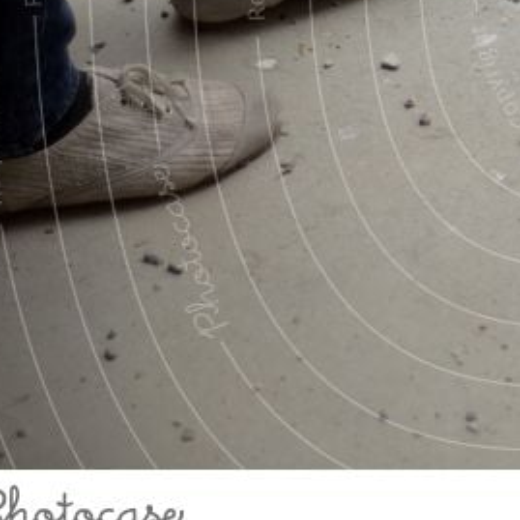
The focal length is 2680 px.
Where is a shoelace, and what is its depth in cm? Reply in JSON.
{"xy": [151, 91], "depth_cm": 192.3}
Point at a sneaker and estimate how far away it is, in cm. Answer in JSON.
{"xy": [105, 149], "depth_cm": 188.8}
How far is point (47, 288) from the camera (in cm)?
185.9
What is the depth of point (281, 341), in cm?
184.7
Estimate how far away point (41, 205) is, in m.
1.887
